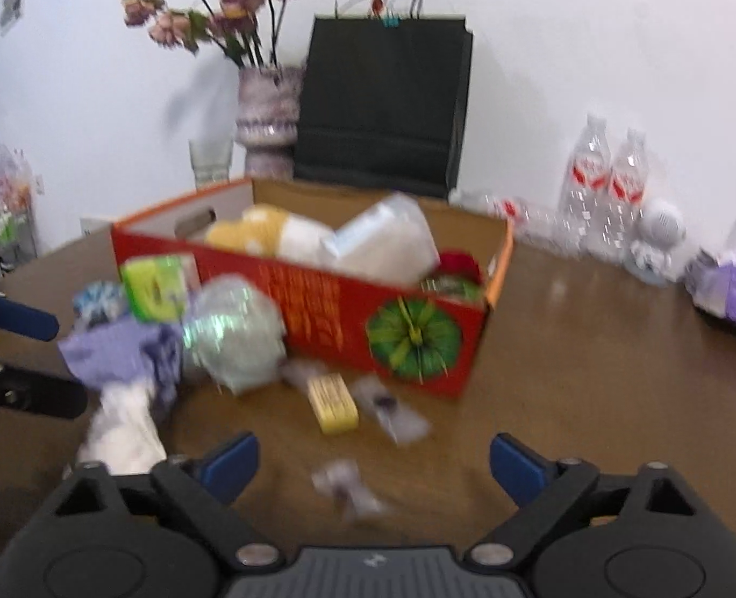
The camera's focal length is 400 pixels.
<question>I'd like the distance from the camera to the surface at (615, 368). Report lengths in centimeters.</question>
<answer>29.9 centimeters</answer>
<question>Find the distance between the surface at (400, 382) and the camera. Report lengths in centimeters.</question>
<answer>26.0 centimeters</answer>
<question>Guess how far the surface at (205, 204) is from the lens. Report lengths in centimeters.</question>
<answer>43.0 centimeters</answer>
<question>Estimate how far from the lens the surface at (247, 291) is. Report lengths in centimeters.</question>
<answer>23.9 centimeters</answer>
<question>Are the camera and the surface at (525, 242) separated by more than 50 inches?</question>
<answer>no</answer>
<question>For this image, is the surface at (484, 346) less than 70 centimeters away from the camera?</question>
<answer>yes</answer>
